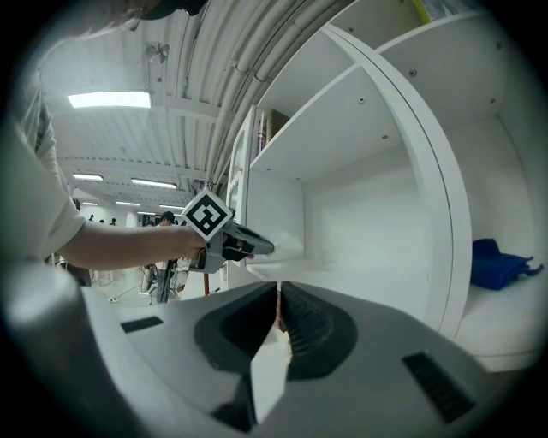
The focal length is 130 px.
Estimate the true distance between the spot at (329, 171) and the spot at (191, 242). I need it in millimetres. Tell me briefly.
The distance of the spot at (329, 171) from the spot at (191, 242) is about 444 millimetres.

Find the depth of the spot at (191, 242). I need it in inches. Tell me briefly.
The spot at (191, 242) lies at roughly 8.8 inches from the camera.

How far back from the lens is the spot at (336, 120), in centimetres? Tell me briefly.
The spot at (336, 120) sits 20.3 centimetres from the camera.

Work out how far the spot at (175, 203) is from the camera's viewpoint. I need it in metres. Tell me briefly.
The spot at (175, 203) appears at a camera distance of 4.324 metres.

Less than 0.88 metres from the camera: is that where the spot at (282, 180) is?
yes

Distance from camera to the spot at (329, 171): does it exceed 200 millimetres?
yes

